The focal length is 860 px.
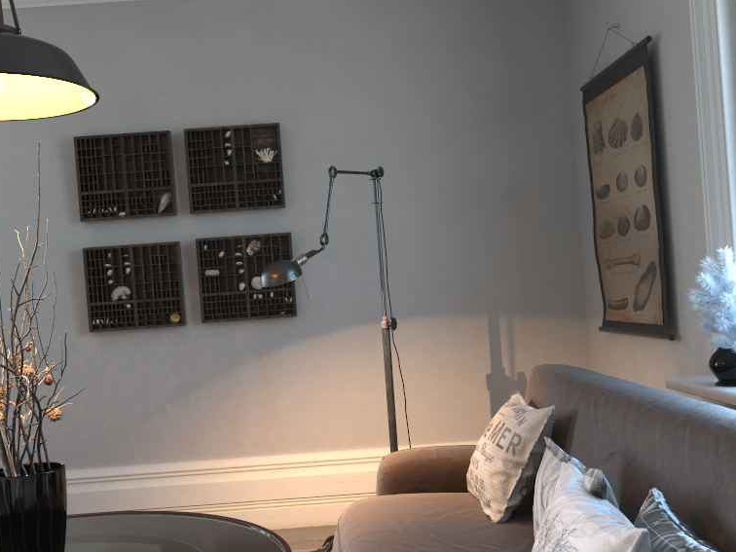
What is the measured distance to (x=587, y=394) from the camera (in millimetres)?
2507

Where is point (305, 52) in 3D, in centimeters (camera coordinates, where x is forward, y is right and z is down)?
(430, -31, -111)

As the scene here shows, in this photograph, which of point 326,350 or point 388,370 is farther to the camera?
point 326,350

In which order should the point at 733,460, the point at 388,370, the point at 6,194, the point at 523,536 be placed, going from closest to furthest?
the point at 733,460
the point at 523,536
the point at 388,370
the point at 6,194

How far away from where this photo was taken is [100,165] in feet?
13.7

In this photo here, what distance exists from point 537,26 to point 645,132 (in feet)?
4.08

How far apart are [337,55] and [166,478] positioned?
226cm

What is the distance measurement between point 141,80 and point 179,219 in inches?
28.2

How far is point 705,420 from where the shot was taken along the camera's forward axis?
1.83 metres

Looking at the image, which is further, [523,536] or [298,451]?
[298,451]

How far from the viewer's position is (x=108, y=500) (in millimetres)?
4142

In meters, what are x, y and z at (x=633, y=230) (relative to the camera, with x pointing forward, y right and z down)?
(3.56, 1.07, -0.18)

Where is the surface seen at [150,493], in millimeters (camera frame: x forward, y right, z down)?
(4158, -1065, 1063)

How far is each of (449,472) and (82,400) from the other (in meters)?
2.06

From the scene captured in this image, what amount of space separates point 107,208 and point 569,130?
231 centimetres

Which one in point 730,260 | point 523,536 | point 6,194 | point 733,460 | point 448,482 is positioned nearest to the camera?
point 733,460

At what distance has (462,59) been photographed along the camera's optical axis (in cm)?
434

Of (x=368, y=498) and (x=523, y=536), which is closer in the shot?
(x=523, y=536)

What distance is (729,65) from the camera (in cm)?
281

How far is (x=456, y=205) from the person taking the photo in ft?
14.2

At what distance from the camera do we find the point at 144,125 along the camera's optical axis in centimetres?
424

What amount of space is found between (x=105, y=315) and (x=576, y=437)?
2.53m

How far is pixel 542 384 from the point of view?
2.95 meters
